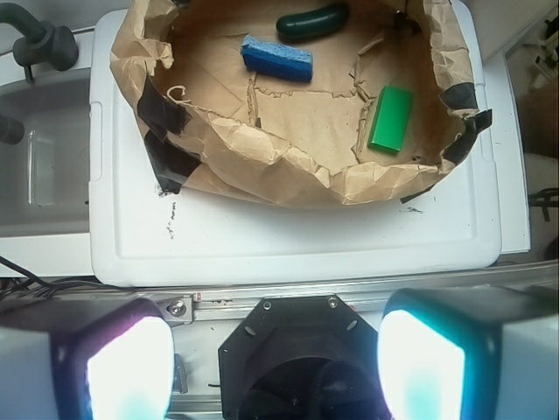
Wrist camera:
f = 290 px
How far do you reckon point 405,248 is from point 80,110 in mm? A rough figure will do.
375mm
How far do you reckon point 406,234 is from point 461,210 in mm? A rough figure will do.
63mm
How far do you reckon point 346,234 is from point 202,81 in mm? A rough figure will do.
212mm
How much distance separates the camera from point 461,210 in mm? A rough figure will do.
279mm
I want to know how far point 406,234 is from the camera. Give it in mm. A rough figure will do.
278mm
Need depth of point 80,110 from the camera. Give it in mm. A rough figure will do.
308mm
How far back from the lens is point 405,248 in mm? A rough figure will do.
277mm
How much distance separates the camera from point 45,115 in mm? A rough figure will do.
310mm
